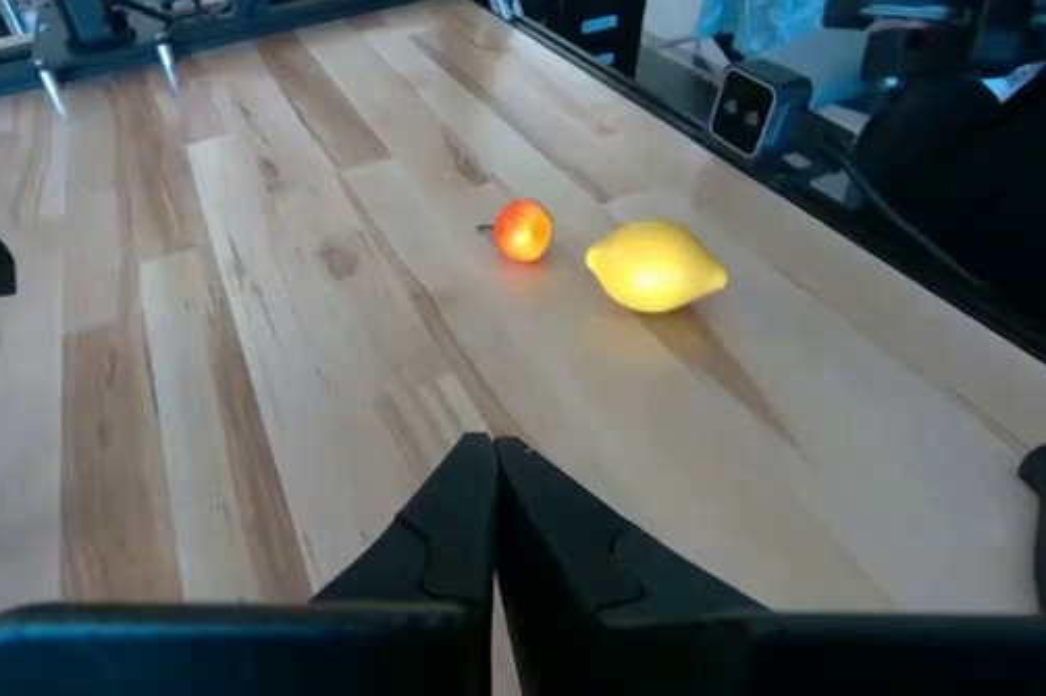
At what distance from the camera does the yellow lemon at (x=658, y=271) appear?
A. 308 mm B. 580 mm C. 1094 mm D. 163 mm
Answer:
A
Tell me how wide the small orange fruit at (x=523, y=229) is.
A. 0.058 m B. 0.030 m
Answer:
B
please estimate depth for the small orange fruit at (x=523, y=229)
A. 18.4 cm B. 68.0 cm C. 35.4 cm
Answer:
C
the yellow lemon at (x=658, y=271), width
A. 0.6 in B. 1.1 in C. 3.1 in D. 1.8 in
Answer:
D
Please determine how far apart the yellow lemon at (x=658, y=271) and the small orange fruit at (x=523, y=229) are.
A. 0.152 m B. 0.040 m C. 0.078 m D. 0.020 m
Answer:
C
